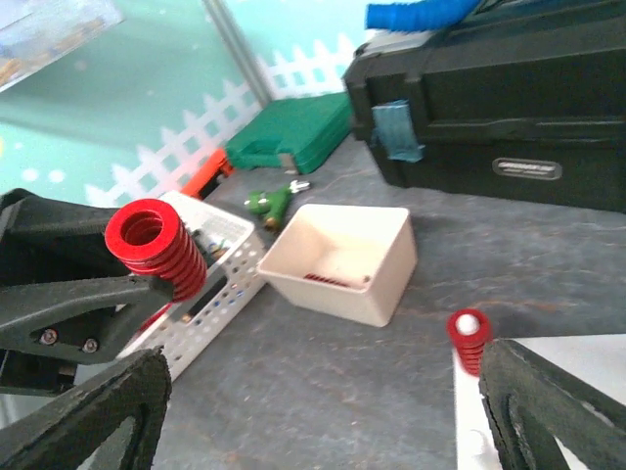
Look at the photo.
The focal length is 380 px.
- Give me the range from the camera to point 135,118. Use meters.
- Maybe 0.690 meters.
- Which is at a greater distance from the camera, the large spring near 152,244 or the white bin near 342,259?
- The white bin is further.
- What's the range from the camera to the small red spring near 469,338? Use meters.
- Somewhere near 0.265 meters.
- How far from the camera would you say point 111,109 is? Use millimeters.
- Close to 658 millimeters.
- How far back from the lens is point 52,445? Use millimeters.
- 57 millimeters or so.
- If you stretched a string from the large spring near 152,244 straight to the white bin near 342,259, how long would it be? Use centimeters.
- Roughly 33.5 centimeters in a straight line.
